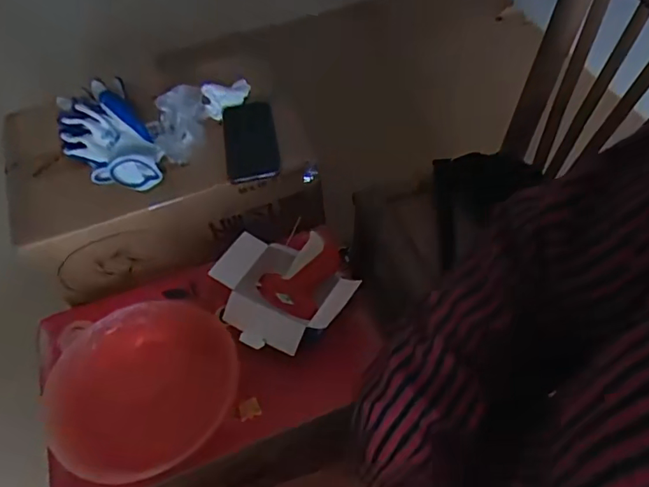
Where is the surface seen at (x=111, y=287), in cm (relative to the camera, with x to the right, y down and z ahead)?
(-32.6, 6.8, 82.6)

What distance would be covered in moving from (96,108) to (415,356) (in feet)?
1.98

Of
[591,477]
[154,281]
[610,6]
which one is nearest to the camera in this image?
[591,477]

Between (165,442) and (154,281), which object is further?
(154,281)

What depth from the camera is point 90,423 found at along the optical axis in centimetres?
67.2

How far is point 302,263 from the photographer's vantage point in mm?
758

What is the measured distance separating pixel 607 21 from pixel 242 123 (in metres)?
0.55

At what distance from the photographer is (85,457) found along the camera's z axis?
2.159ft

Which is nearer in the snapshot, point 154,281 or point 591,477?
point 591,477

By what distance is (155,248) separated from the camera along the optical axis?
802 mm

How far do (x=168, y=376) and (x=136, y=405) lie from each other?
0.166 ft

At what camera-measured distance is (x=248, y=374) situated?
27.75 inches

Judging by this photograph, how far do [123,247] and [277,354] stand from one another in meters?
0.28

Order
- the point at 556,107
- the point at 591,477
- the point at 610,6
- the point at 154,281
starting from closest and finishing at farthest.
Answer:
the point at 591,477 < the point at 610,6 < the point at 556,107 < the point at 154,281

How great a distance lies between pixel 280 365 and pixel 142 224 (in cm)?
28.0

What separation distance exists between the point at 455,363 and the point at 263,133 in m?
0.57

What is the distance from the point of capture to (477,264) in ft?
1.24

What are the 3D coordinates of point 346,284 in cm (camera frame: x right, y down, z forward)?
(3.3, 5.9, 73.5)

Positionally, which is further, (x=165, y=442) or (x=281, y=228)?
(x=281, y=228)

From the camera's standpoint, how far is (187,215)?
2.528ft

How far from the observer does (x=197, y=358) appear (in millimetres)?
697

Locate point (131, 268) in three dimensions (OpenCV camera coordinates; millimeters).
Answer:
(-293, 38, 818)

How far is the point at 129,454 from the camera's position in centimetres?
67.1
